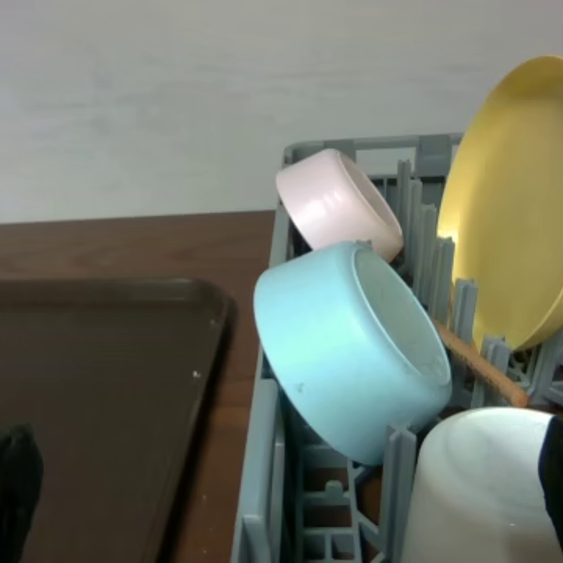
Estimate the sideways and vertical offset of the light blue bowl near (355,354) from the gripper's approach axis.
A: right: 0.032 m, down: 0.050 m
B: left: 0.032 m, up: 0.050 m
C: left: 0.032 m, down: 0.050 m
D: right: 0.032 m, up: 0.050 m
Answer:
A
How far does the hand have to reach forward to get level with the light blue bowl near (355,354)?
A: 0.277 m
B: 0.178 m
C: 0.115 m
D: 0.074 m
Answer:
C
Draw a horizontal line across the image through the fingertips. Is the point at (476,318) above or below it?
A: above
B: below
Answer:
A
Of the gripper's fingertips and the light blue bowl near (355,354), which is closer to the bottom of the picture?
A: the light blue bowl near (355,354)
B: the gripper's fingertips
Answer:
B
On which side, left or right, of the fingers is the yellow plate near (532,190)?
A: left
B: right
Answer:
B
